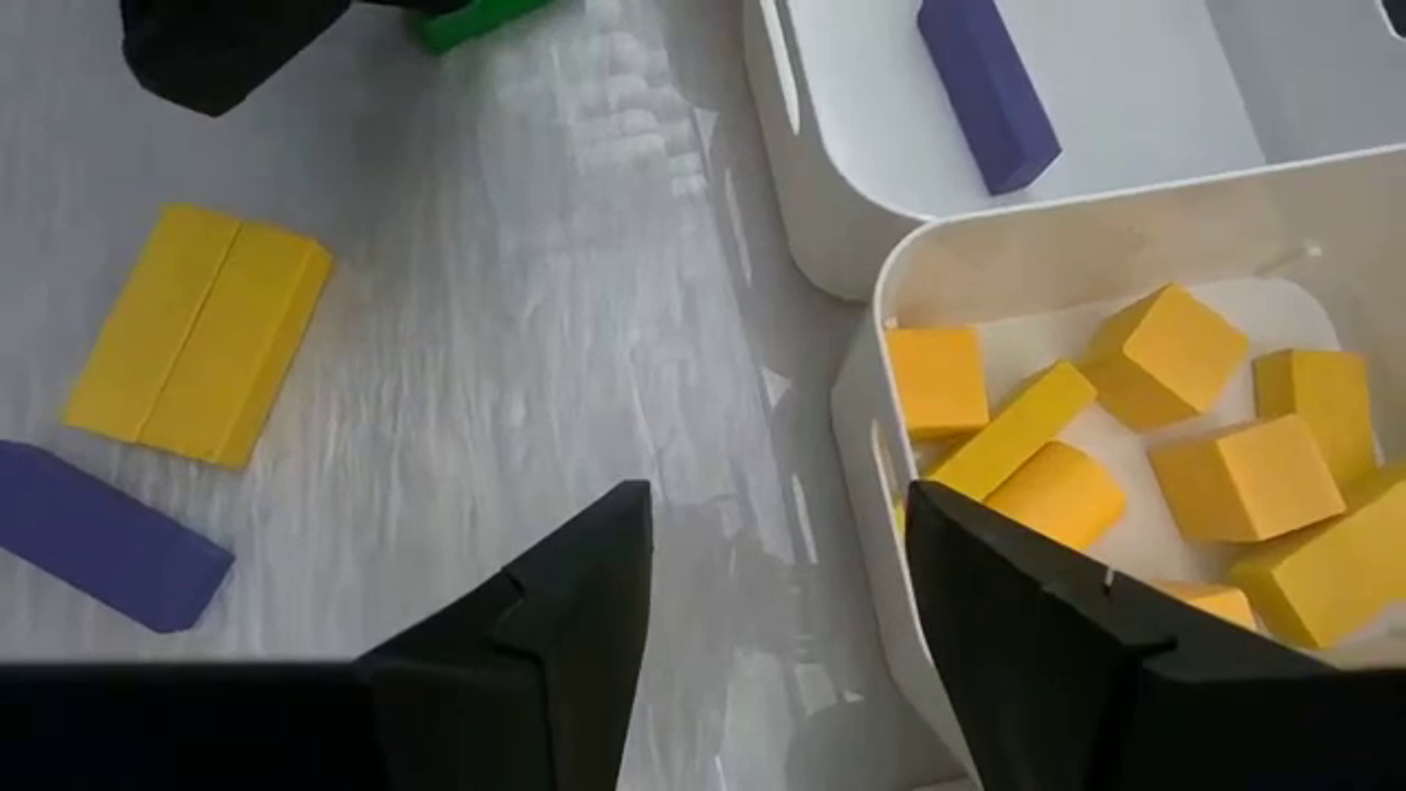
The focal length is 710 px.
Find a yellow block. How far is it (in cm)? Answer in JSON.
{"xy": [1169, 350], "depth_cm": 20.9}
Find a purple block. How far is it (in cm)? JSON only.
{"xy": [115, 548], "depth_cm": 20.8}
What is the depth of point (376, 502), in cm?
22.2
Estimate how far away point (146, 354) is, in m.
0.22
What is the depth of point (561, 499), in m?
0.23
